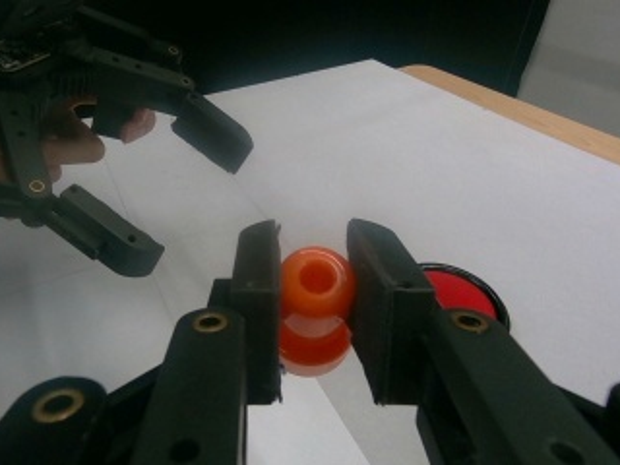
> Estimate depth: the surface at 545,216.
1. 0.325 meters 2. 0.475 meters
1
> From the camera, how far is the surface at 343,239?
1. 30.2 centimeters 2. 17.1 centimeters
1
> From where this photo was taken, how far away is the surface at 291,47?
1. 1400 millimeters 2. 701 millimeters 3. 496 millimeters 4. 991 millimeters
2
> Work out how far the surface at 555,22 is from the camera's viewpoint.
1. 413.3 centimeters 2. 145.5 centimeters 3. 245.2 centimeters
2
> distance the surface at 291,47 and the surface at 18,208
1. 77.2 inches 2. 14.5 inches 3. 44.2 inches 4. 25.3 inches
4
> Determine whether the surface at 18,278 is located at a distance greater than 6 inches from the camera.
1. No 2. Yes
2
